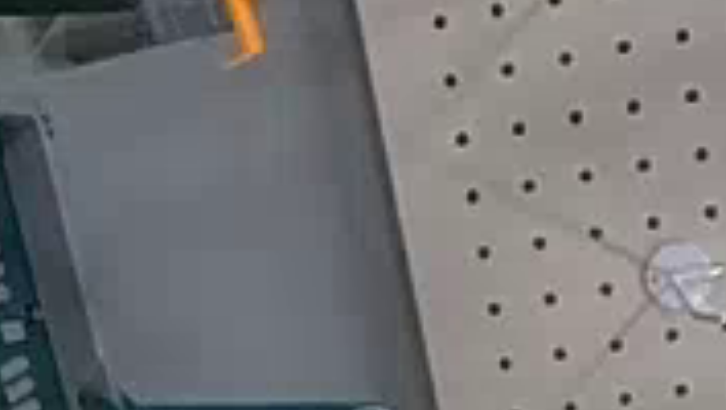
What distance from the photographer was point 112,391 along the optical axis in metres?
0.382

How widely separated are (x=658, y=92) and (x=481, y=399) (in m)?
0.180

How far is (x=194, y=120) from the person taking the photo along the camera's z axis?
0.518 m

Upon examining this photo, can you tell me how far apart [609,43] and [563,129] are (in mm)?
47

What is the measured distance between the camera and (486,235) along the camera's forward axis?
1.475 feet

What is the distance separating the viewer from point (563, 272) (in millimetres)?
440

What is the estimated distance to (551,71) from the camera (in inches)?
17.24

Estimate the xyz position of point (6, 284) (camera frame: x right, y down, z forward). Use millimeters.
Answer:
(-140, 34, 393)

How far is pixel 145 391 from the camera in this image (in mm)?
535

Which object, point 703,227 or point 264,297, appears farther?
point 264,297

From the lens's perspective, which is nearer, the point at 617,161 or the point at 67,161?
the point at 617,161

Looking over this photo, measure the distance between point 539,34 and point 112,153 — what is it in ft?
0.803

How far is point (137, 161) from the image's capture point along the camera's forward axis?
52.7cm

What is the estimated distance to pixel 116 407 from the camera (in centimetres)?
38.1

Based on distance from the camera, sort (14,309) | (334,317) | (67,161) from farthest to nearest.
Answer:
(67,161) > (334,317) > (14,309)

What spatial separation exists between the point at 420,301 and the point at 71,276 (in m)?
0.163

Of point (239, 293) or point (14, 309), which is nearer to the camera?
point (14, 309)

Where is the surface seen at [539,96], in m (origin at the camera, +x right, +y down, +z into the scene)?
(0.088, -0.054, 0.440)

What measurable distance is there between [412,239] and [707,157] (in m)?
0.154

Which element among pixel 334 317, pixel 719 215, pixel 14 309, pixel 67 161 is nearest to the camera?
pixel 14 309

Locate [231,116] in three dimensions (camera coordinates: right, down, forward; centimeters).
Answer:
(-6.7, -4.6, 51.3)

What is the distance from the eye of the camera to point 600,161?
0.433 metres

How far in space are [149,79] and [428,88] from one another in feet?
0.527
